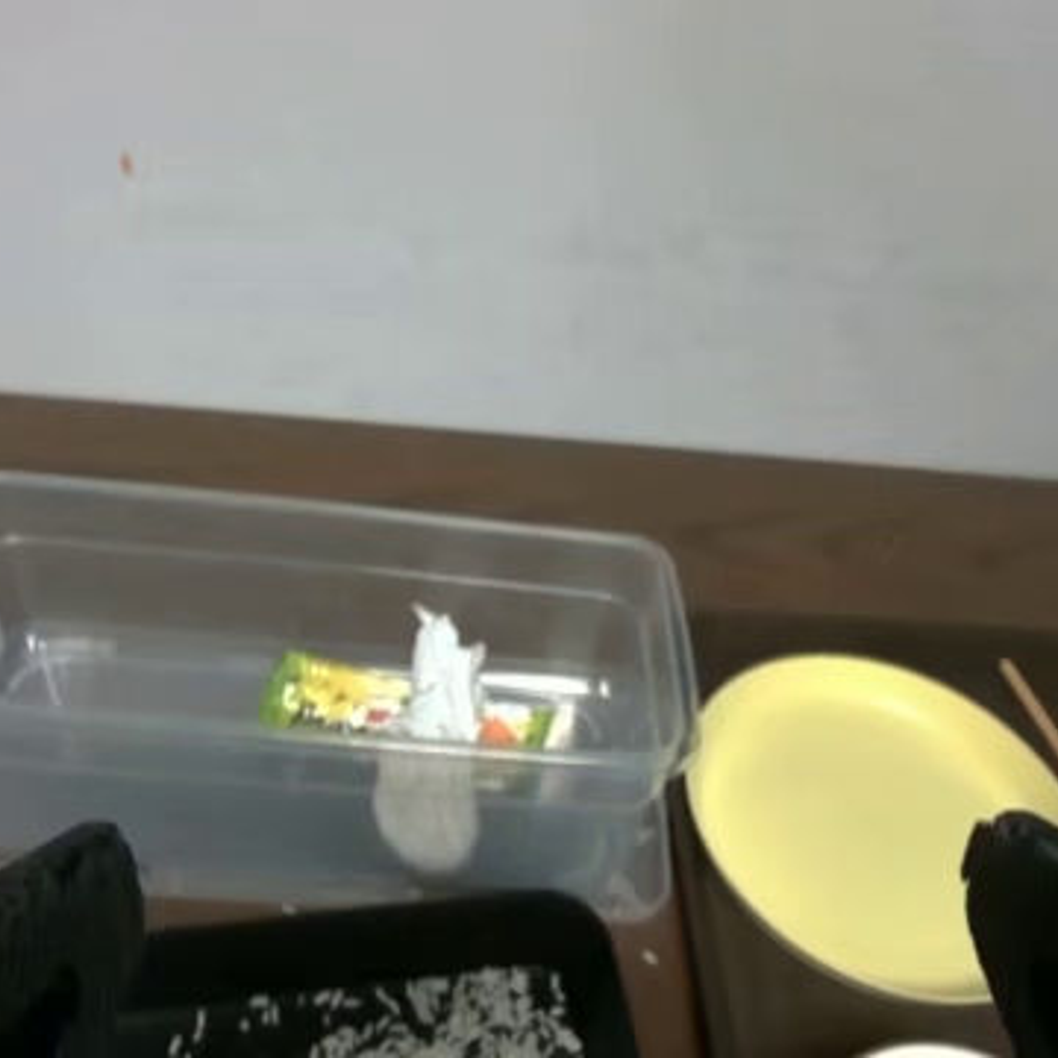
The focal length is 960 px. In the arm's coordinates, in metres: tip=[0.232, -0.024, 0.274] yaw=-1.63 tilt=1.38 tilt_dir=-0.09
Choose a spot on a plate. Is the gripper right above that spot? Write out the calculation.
Plate: at (856, 762)
Going straight down, the gripper lands: below the image
Error right in the image ≈ 0.193 m
Error up in the image ≈ 0.252 m
Image right, in the arm's axes = (cos(yaw), sin(yaw)) = (cos(-1.63), sin(-1.63)) = (-0.059, -0.998)
Image up, in the arm's axes = (-sin(yaw), cos(yaw)) = (0.998, -0.059)
Move = error right · image right + error up · image up = 0.193 · (-0.059, -0.998) + 0.252 · (0.998, -0.059) = (0.240, -0.207) m
Target = tip + move = (0.232, -0.024) + (0.240, -0.207) = (0.472, -0.231) m
Length of the move = √(0.240² + (-0.207)²) = 0.317 m
Lined up (within 0.02 m)? 0.317 ≥ 0.02, so no
